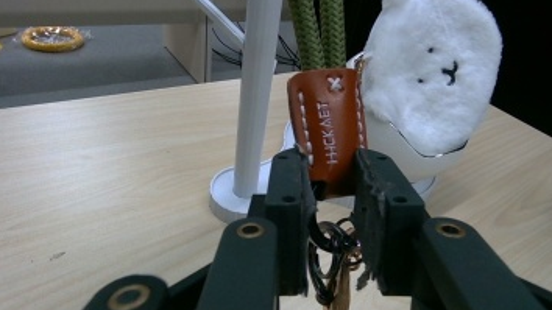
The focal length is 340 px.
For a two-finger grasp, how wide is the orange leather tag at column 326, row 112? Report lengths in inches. 0.8 in
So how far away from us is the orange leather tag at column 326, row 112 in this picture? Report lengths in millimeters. 90 mm
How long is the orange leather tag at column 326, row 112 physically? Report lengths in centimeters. 3.4 cm
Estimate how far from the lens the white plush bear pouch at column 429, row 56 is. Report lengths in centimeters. 28.2 cm
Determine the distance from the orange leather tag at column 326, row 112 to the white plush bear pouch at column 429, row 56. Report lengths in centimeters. 22.7 cm
